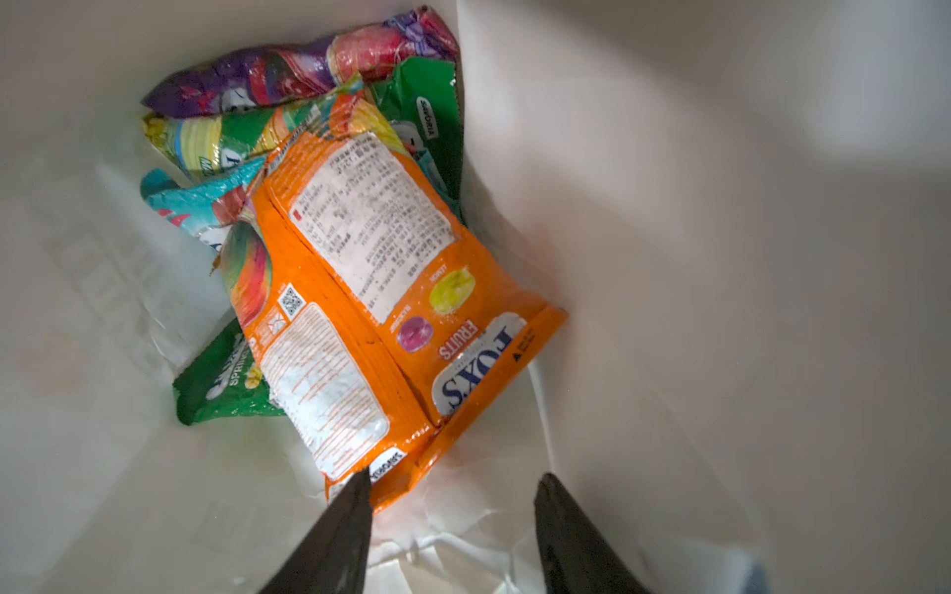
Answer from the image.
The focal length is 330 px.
If the image were cropped to keep only x >= width / 2, would the green pouch at column 223, row 386 be cut out?
yes
Would pulling the orange pouch at column 407, row 269 toward the green pouch at column 223, row 386 mean dragging it to the right in the image?
no
If someone wrongly assumed the green pouch at column 223, row 386 and the orange pouch at column 407, row 269 were equally far from the camera, would they overestimate or underestimate how big the green pouch at column 223, row 386 is compared with the orange pouch at column 407, row 269?
underestimate
Taking the top-left corner as the origin, which would have the minimum y pixel coordinate, the orange pouch at column 407, row 269 or the green pouch at column 223, row 386?
the orange pouch
